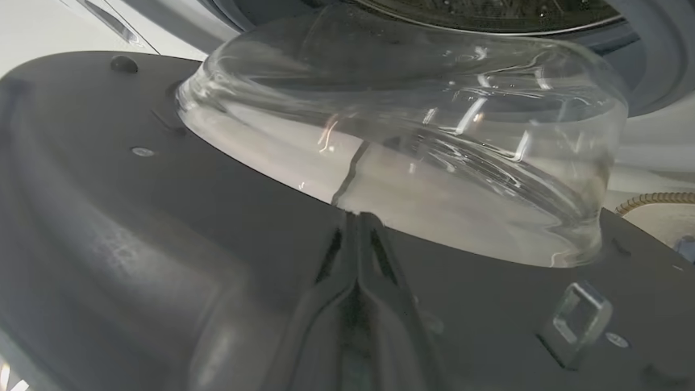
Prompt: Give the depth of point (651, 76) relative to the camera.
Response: 0.218 meters

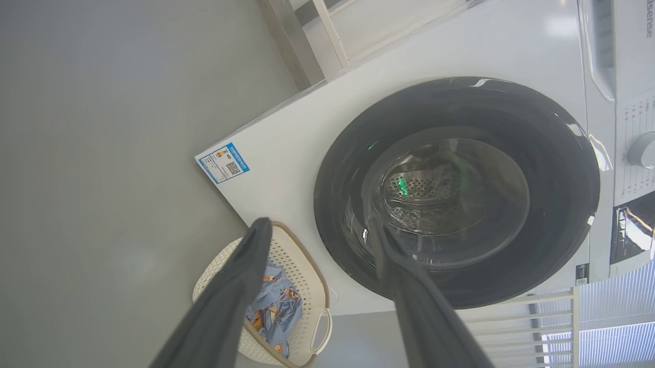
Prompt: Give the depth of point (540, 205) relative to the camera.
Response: 0.443 meters

